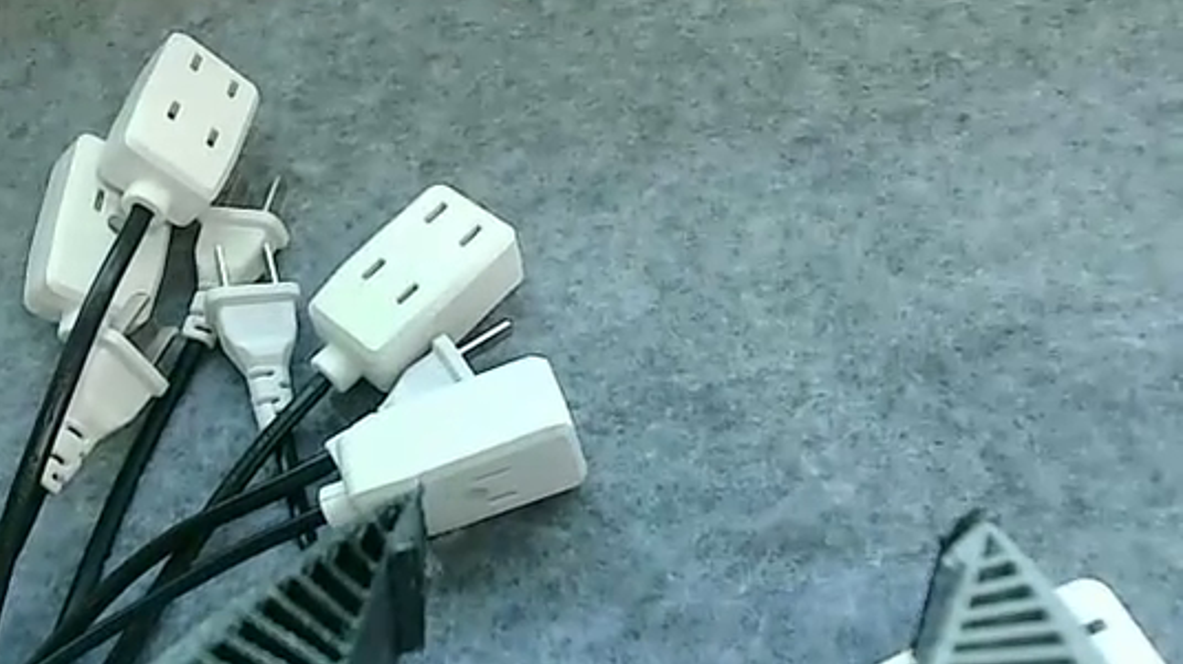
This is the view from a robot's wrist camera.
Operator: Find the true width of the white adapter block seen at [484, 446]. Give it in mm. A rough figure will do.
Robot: 31
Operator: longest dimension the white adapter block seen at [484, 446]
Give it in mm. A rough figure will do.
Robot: 59
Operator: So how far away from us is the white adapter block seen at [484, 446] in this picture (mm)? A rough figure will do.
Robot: 212
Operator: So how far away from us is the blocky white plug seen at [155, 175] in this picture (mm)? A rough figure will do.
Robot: 278
